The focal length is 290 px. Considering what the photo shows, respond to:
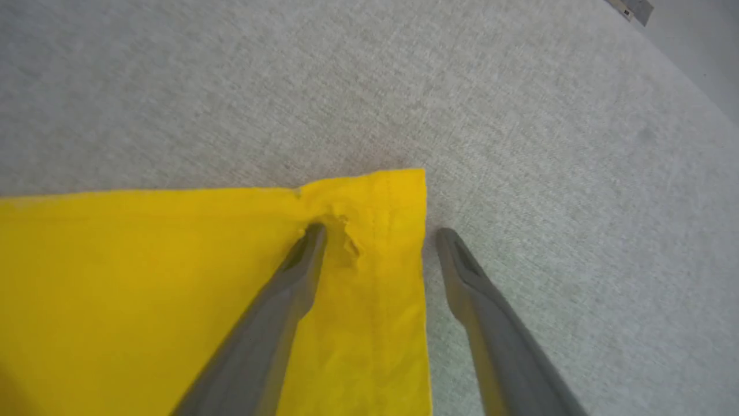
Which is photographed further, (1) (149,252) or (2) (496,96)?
(2) (496,96)

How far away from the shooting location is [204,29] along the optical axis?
0.094 m

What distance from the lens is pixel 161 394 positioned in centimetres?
8.4

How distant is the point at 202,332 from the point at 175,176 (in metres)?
0.051

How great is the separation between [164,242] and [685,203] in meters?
0.227

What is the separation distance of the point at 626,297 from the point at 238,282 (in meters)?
0.164

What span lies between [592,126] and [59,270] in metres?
0.204

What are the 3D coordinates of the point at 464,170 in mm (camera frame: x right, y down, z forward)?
(37, -14, 110)

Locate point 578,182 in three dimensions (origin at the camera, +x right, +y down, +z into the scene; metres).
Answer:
(0.090, -0.010, 0.120)

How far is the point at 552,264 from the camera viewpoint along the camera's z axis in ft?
0.384

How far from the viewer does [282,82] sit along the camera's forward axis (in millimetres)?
98

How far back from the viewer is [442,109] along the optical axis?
4.29 inches

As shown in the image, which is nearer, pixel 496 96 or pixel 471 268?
pixel 471 268

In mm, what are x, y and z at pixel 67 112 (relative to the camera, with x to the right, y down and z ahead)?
(-98, -30, 87)

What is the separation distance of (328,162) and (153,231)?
60 millimetres

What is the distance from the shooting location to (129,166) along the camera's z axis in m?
0.091

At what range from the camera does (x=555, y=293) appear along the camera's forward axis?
117 millimetres

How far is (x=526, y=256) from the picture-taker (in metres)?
0.115

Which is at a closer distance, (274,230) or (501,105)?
(274,230)

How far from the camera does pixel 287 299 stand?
0.228 feet

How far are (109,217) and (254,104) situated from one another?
0.058m
